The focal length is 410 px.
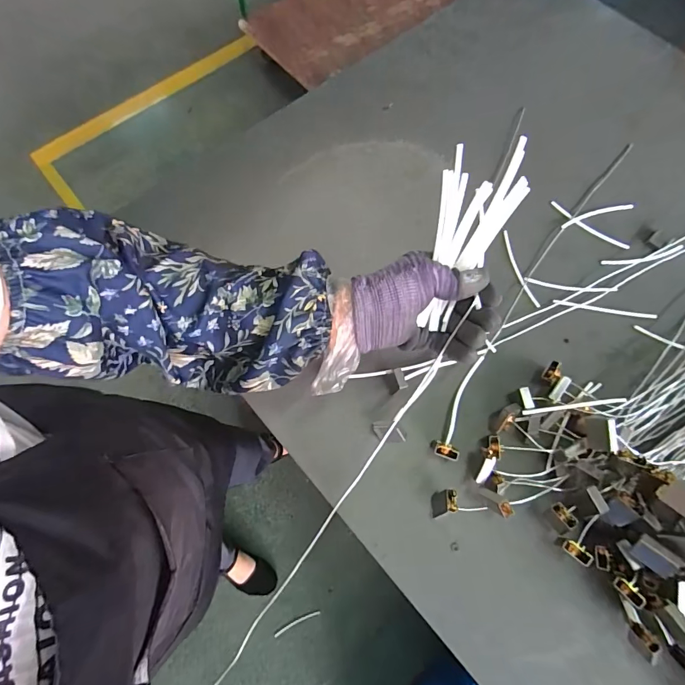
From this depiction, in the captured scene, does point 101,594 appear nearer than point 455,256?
Yes

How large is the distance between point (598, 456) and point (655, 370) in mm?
165

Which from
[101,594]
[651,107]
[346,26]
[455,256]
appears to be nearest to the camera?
[101,594]

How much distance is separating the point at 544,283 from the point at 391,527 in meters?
0.391

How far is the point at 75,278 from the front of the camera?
0.818 feet

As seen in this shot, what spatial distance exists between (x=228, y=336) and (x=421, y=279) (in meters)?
0.164

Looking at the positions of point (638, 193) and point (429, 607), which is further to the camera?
point (638, 193)

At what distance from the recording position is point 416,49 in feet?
2.365

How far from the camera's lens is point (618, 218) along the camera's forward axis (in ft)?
2.014

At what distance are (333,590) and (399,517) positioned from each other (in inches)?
29.12

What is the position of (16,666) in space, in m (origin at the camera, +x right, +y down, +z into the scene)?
(-0.146, 0.146, 0.182)

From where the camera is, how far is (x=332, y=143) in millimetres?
672

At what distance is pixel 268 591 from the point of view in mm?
1044

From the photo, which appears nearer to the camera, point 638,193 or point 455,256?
point 455,256

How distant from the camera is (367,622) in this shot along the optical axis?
1028mm

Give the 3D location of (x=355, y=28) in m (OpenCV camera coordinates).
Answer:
(0.052, -1.292, 1.669)

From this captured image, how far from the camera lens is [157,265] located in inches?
12.34

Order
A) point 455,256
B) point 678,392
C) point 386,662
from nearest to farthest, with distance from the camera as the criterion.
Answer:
point 455,256, point 678,392, point 386,662

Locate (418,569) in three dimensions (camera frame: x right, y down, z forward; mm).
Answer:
(85, 252, 450)

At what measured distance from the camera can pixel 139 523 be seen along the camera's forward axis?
0.343 meters

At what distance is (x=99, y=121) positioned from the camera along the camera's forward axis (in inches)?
71.63

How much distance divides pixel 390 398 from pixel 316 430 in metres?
0.104

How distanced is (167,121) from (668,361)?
6.671 feet
